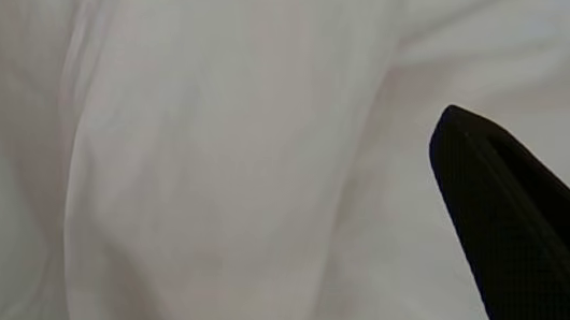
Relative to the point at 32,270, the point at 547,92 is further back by 9 cm.
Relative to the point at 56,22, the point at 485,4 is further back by 15 cm.
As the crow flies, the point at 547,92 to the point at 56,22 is 30 cm.
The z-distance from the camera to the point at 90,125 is 25 cm.
